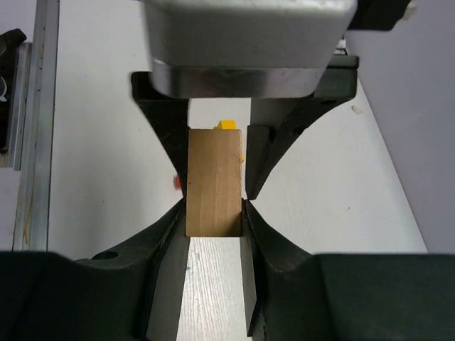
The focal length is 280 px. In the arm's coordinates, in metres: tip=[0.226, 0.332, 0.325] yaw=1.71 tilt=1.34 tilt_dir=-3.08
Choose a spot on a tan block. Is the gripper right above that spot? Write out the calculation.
Tan block: pixel (213, 182)
Spot straight below the gripper: (215, 205)
Offset right in the picture ≈ -0.008 m
Offset up in the picture ≈ 0.002 m
Picture right, in the arm's axes = (cos(yaw), sin(yaw)) = (cos(1.71), sin(1.71)) = (-0.139, 0.990)
Picture up, in the arm's axes = (-sin(yaw), cos(yaw)) = (-0.990, -0.139)
Move = offset right × picture right + offset up × picture up = -0.008 × (-0.139, 0.990) + 0.002 × (-0.990, -0.139) = (-0.001, -0.008) m
Target = tip + move = (0.226, 0.332) + (-0.001, -0.008) = (0.225, 0.324) m
Distance to move = √((-0.001)² + (-0.008)²) = 0.008 m
Lined up (within 0.02 m)? 0.008 < 0.02, so yes
